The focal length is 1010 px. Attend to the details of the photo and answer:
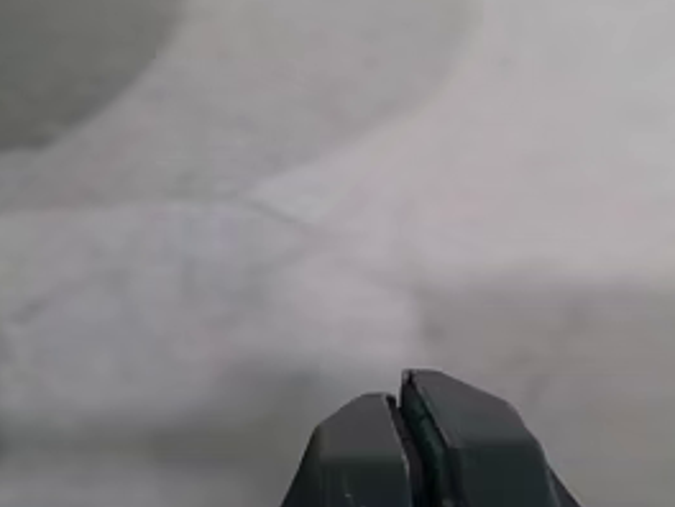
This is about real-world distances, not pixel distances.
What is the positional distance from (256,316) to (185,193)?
0.03m

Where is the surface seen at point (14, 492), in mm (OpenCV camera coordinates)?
(-38, 28, 117)

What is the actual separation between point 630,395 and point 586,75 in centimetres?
6.1

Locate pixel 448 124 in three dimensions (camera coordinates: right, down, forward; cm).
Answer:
(1.7, -2.0, 15.9)

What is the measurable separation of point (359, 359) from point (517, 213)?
0.03 m

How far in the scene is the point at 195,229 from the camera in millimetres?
144

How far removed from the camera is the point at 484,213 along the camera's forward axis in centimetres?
14.7

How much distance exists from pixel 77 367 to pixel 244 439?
0.02 meters

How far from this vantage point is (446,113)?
0.16 m

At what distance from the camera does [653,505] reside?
0.384ft

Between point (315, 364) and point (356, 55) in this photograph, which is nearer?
point (315, 364)

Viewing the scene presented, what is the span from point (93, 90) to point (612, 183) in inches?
3.21

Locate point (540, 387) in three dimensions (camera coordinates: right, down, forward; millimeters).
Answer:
(26, 17, 128)

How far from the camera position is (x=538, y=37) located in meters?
0.17

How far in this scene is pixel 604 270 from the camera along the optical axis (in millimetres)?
140

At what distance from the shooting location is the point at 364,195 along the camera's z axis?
149 millimetres

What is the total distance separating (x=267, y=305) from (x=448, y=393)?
44 millimetres

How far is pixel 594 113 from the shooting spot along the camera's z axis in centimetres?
16.1

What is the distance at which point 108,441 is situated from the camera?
121 millimetres
